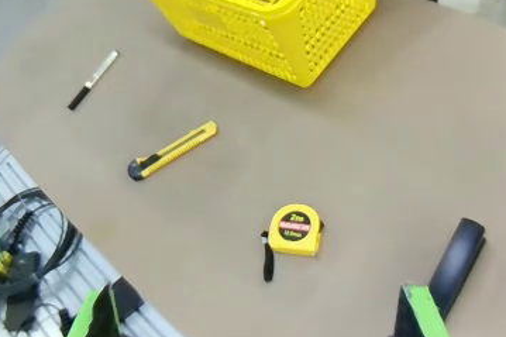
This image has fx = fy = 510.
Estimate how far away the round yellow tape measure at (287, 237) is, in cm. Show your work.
Real size ≈ 7.6 cm
Edge pixels: (265, 250), (320, 218)
Size in pixels = √((320 - 265)² + (250 - 218)²) = 64 px
Depth = focal length × real size / size in pixels = 510 × 7.6 / 64 = 60.6 cm
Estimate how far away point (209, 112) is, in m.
0.756
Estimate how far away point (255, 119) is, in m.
0.720
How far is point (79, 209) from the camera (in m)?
0.730
